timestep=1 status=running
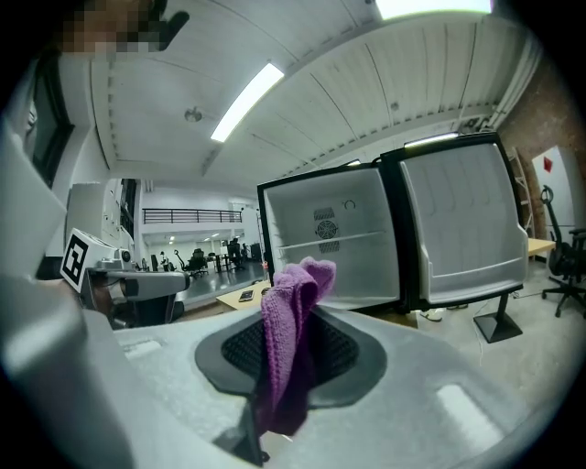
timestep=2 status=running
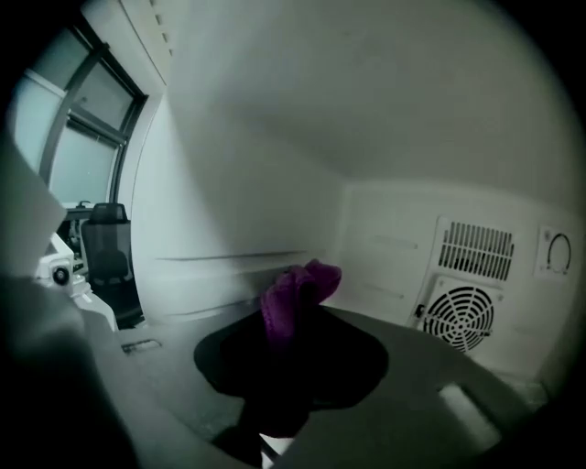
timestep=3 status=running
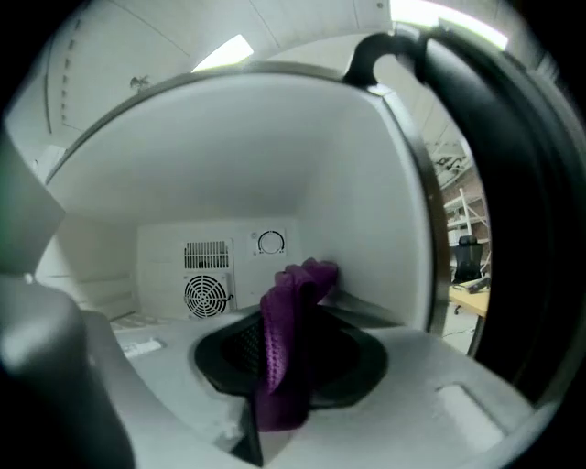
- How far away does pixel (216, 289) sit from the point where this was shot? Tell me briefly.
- It's roughly 0.21 meters from the lens.
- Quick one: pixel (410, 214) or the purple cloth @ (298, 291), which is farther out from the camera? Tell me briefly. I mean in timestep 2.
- Probably pixel (410, 214).
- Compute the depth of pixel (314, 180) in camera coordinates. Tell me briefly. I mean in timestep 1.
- Its depth is about 0.42 meters.
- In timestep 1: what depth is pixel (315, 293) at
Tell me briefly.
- Maybe 0.09 meters.
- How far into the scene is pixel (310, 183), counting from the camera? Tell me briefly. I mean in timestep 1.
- 0.43 meters, roughly.
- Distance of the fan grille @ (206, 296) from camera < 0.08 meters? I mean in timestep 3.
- Nope
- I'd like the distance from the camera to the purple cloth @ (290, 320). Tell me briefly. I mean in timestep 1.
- Roughly 0.08 meters.
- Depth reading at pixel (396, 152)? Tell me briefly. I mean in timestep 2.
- Pixel (396, 152) sits about 0.09 meters away.
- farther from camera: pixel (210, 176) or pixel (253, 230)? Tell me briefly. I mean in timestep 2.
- Pixel (253, 230) is more distant.
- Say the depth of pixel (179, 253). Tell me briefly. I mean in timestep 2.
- 0.07 meters or so.
